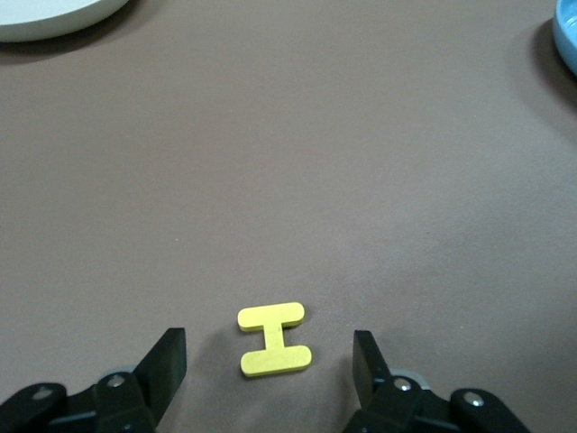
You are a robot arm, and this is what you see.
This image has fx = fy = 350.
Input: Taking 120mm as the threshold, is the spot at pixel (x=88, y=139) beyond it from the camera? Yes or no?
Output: Yes
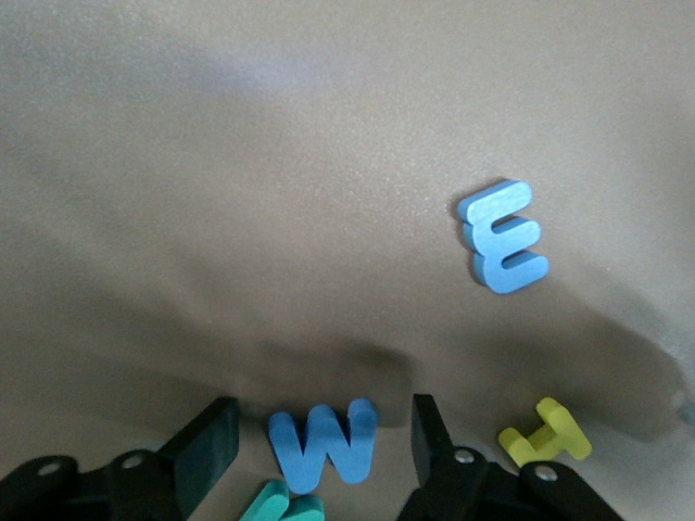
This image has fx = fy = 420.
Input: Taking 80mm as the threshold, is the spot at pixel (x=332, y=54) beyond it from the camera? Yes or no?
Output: Yes
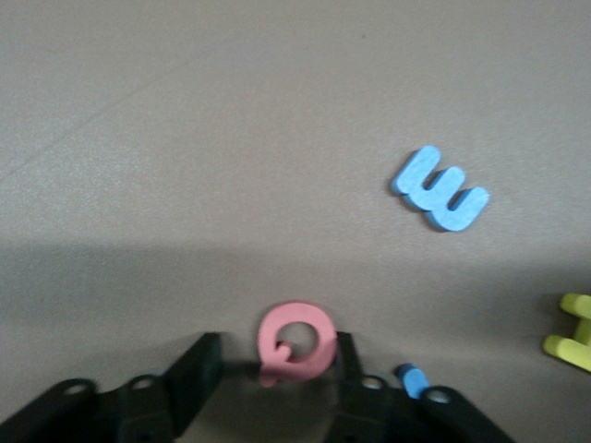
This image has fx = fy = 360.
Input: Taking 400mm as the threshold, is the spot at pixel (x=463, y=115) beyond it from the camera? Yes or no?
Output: No
